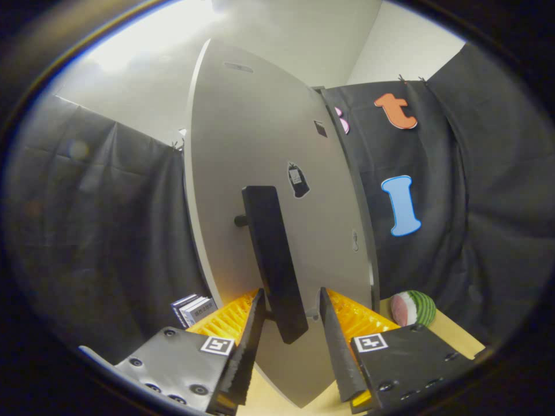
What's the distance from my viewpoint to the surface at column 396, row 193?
27.7 in
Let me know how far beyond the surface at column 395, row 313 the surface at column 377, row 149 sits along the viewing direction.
10.2 in
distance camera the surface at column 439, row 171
23.9 in
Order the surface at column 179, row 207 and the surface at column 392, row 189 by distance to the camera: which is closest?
The surface at column 392, row 189
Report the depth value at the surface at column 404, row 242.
27.2 in
